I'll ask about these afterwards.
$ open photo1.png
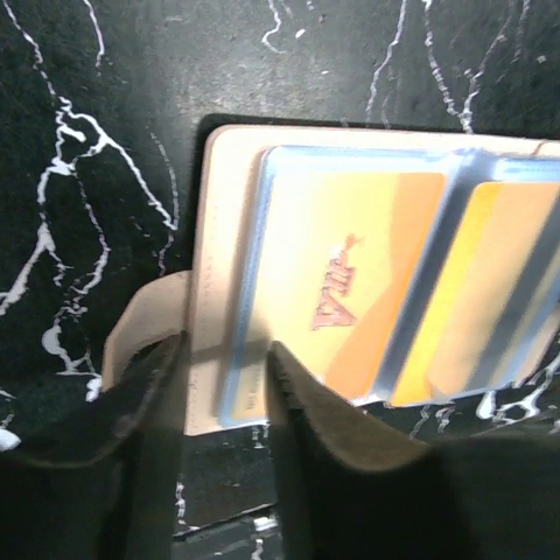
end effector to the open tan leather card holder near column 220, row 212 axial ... 0.6 inches
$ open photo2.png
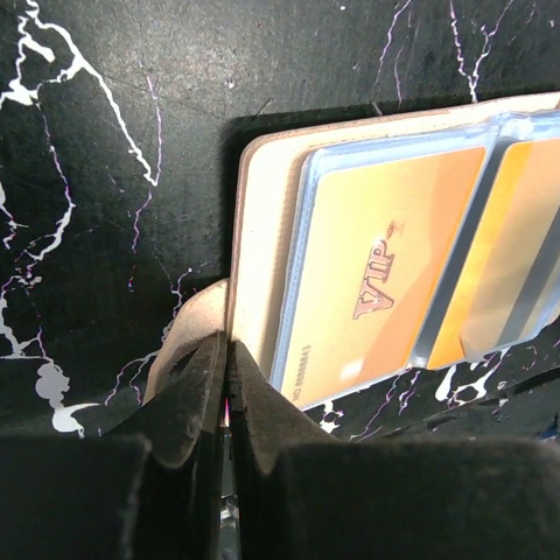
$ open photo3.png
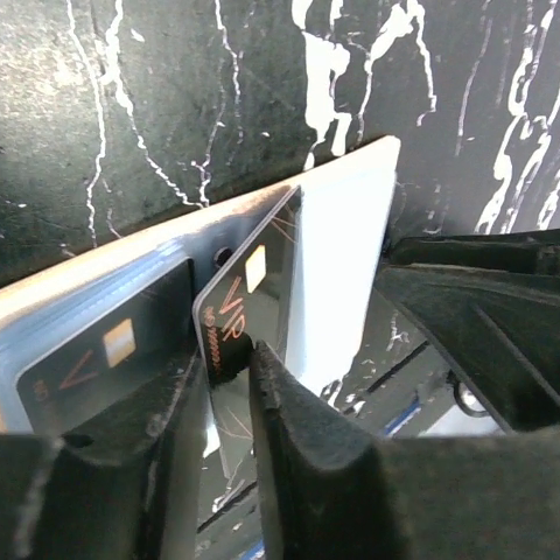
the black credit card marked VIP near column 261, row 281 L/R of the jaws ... right
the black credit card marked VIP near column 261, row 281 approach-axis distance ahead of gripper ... 0.5 inches
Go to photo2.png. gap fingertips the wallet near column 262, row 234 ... 1.6 inches
